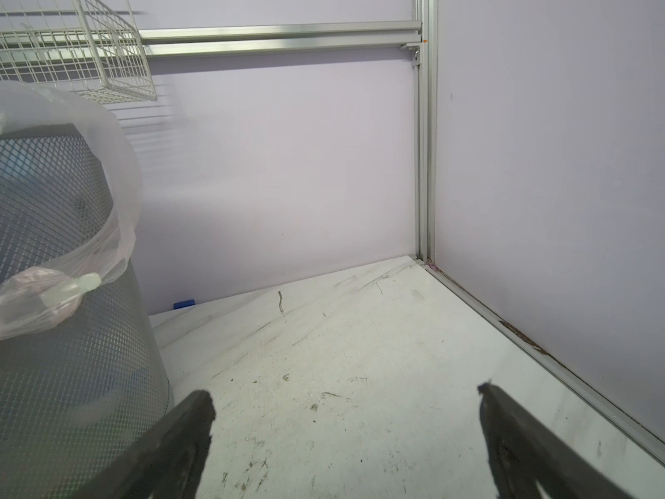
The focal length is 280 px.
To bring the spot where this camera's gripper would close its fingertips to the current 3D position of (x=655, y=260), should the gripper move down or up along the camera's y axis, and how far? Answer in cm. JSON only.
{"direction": "up", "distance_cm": 3.8}

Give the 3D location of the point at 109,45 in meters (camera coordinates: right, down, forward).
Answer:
(-0.301, -0.258, 0.381)

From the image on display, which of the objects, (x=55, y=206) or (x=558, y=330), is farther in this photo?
(x=558, y=330)

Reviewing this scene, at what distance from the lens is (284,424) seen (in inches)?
11.55

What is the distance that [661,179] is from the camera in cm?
23.6

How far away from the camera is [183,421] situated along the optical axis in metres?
0.083

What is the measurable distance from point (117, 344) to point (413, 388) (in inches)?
11.27

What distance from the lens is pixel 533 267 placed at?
38.3cm

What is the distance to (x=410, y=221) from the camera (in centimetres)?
61.9

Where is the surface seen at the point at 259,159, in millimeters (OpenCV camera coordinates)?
(-128, -152, 499)

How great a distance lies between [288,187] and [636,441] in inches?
20.63

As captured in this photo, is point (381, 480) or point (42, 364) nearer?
point (42, 364)

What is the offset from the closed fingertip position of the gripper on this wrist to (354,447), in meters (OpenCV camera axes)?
(0.019, 0.123, 0.167)

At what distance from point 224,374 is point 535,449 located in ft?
1.200

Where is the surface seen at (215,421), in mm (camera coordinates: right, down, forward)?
(-124, 171, 306)

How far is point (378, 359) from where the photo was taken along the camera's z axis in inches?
13.92

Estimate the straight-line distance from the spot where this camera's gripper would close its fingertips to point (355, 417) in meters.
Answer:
0.225

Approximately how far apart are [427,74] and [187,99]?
1.356ft

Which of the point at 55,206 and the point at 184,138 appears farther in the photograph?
the point at 184,138

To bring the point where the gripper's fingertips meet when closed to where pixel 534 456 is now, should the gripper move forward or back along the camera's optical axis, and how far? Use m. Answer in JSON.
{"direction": "back", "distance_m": 0.030}

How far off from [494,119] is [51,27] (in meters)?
0.615

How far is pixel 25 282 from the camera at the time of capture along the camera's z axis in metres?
0.166

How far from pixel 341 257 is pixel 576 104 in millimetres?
431

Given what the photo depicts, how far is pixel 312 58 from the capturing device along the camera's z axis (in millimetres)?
461

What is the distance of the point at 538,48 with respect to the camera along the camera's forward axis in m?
0.314

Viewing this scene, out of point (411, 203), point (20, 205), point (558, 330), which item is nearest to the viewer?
point (20, 205)

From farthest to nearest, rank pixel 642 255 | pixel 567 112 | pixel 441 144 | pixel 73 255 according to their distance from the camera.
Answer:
pixel 441 144 > pixel 567 112 > pixel 642 255 > pixel 73 255
